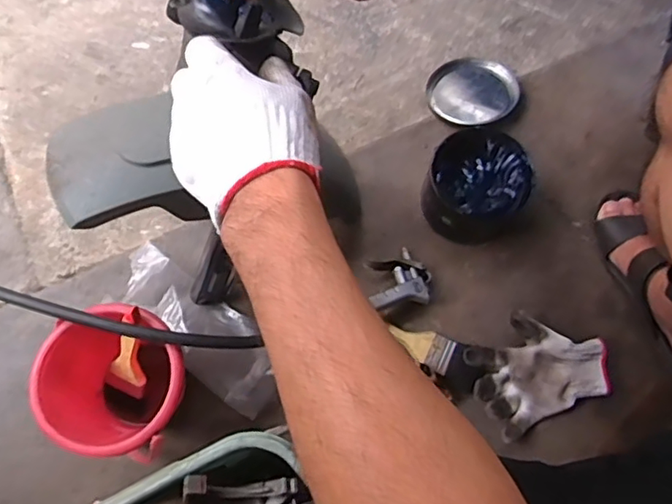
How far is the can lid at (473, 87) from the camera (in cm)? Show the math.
Opposite edges: (425, 92), (520, 92)
Actual size ≈ 13.6 cm
Size in pixels = 520 − 425 = 95 px
Focal length ≈ 560 px
Depth = focal length × actual size / size in pixels = 560 × 13.6 / 95 = 80.2 cm
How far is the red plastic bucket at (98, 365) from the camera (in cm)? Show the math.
Opposite edges: (107, 303), (107, 457)
Actual size ≈ 16.7 cm
Size in pixels = 457 − 303 = 154 px
Depth = focal length × actual size / size in pixels = 560 × 16.7 / 154 = 60.7 cm
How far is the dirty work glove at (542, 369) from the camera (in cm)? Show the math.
Opposite edges: (475, 398), (598, 337)
Actual size ≈ 16.2 cm
Size in pixels = √((598 − 475)² + (398 − 337)²) = 137 px
Depth = focal length × actual size / size in pixels = 560 × 16.2 / 137 = 66.2 cm
